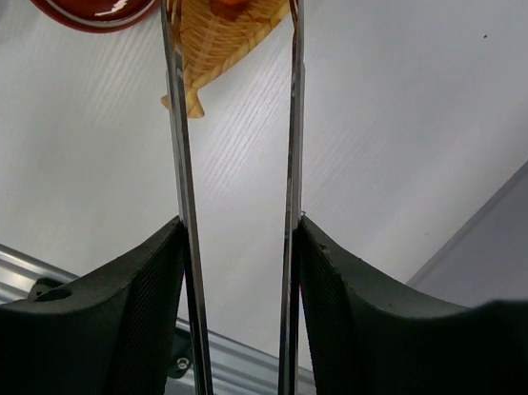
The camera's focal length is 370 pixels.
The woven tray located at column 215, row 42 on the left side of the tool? yes
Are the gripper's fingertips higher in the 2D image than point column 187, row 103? no
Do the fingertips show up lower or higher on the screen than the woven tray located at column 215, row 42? lower
